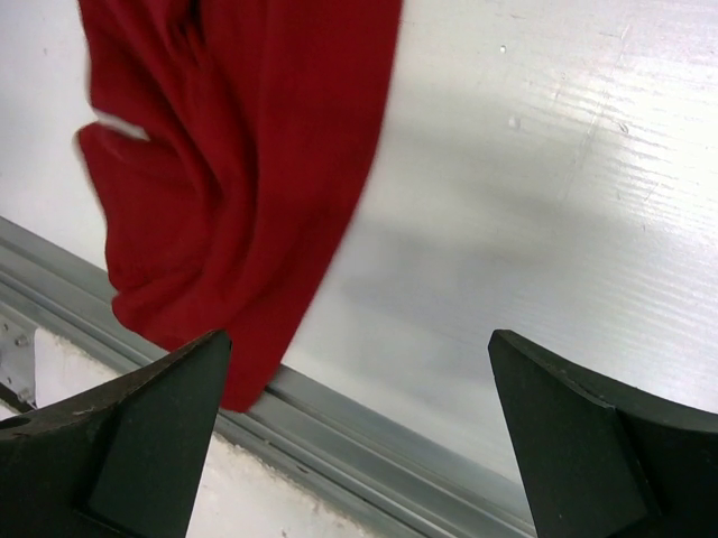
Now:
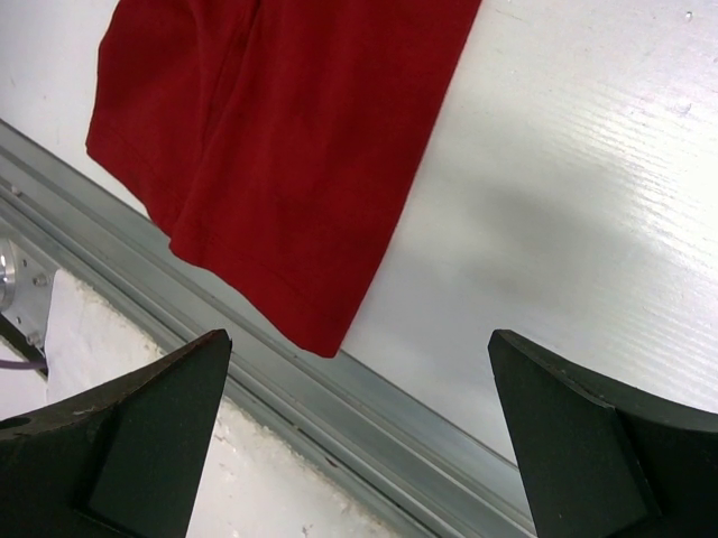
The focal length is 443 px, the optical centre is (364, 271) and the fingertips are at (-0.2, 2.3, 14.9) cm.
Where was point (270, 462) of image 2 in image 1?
[245, 477]
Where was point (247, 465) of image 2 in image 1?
[226, 483]
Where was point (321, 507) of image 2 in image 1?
[293, 510]
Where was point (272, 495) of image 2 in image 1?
[251, 507]
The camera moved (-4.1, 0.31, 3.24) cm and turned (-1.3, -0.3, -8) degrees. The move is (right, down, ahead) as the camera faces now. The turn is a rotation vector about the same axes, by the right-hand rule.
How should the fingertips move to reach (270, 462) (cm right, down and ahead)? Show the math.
Same point in image 1: (245, 477)
Lens distortion: small
Corrected for the turn = (245, 477) rotated by (1.3, 0.3, 8) degrees = (222, 447)
Shift in x = 222 - 270 = -48 px
Pixels from centre = 222 - 364 = -142 px
Depth = (focal length × move right - pixels from centre × move ahead) / shift = (443 × (-4.1) - (-142) × 3.24) / (-48) = (-1816.3 - (-460.08)) / (-48) = -1356.22 / (-48) = 28.3 cm
Right of the camera = (x - centre x) × depth / focal length = (270 - 364) × 28.3 / 443 = -6.0 cm
Down from the camera = (y - centre y) × depth / focal length = (462 - 271) × 28.3 / 443 = 12.2 cm
From the fingertips = (right, down, depth) - fingertips = (-6.0, 12.2, 28.3) - (-0.2, 2.3, 14.9) = (-5.8, 9.9, 13.4) cm
Between the fingers? no
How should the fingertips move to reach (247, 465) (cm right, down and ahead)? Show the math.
Same point in image 1: (226, 483)
Lens distortion: small
Corrected for the turn = (226, 483) rotated by (1.3, 0.3, 8) degrees = (203, 450)
Shift in x = 203 - 247 = -44 px
Pixels from centre = 203 - 364 = -161 px
Depth = (focal length × move right - pixels from centre × move ahead) / shift = (443 × (-4.1) - (-161) × 3.24) / (-44) = (-1816.3 - (-521.64)) / (-44) = -1294.66 / (-44) = 29.4 cm
Right of the camera = (x - centre x) × depth / focal length = (247 - 364) × 29.4 / 443 = -7.8 cm
Down from the camera = (y - centre y) × depth / focal length = (465 - 271) × 29.4 / 443 = 12.9 cm
From the fingertips = (right, down, depth) - fingertips = (-7.8, 12.9, 29.4) - (-0.2, 2.3, 14.9) = (-7.6, 10.6, 14.5) cm
Between the fingers? no
